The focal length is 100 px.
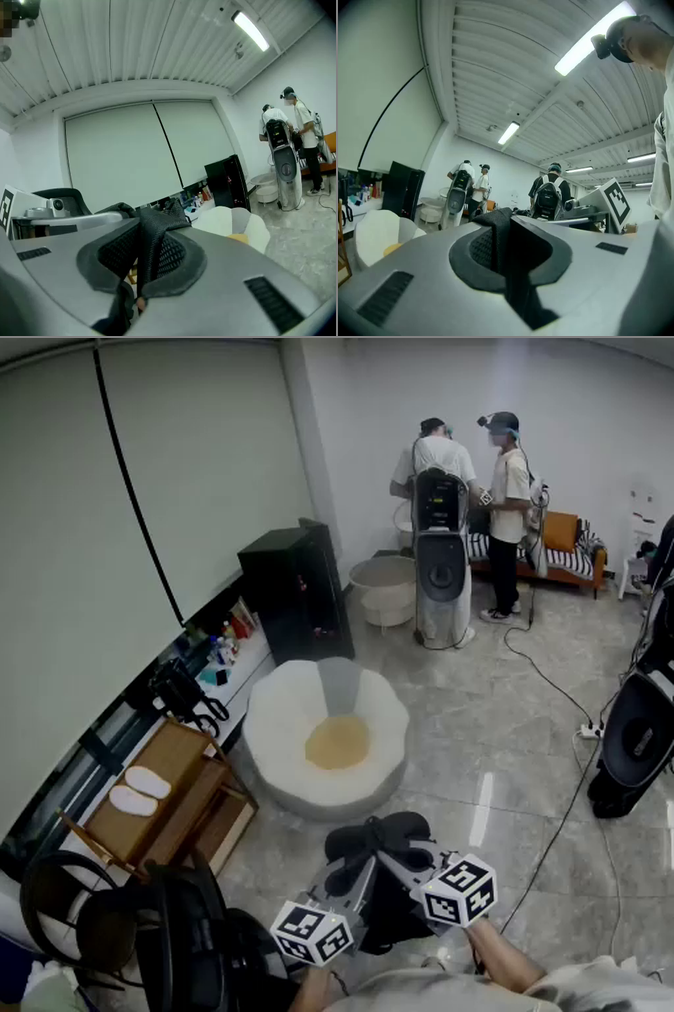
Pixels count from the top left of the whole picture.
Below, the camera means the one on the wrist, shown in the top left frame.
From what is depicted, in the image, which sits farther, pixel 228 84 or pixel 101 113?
pixel 228 84

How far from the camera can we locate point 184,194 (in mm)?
2284

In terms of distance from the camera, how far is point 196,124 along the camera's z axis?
88.55 inches

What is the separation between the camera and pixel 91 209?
122.9 centimetres

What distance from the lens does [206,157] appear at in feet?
7.12

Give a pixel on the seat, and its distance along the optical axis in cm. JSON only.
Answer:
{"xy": [236, 223], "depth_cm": 112.4}

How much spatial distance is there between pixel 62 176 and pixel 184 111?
101.08 inches

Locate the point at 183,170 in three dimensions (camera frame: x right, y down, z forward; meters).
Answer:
(0.275, 0.050, 1.907)

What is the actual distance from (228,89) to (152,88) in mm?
2707

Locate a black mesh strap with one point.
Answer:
[152,248]

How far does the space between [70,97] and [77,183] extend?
57.89 inches

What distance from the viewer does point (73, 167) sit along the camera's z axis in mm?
1215

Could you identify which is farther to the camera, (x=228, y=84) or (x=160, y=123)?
(x=228, y=84)

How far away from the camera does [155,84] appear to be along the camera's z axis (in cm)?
173.5

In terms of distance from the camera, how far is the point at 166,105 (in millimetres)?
2045

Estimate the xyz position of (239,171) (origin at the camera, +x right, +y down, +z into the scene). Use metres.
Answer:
(1.164, 0.058, 1.610)

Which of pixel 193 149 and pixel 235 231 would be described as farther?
pixel 193 149

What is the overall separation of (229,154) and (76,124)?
333.3 cm

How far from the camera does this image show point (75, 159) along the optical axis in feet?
4.07
